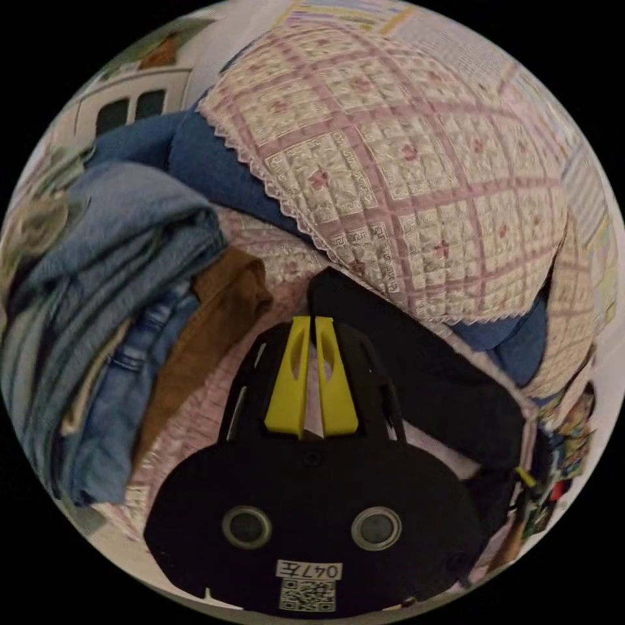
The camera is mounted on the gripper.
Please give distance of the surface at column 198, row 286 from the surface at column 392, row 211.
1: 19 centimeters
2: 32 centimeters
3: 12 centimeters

2

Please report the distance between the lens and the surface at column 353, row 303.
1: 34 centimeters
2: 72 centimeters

1

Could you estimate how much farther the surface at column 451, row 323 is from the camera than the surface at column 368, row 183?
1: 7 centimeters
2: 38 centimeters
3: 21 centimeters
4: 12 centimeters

4

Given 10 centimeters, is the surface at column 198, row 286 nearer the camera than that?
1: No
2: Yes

1

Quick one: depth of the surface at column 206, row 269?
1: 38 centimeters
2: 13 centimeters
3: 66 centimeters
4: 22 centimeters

4

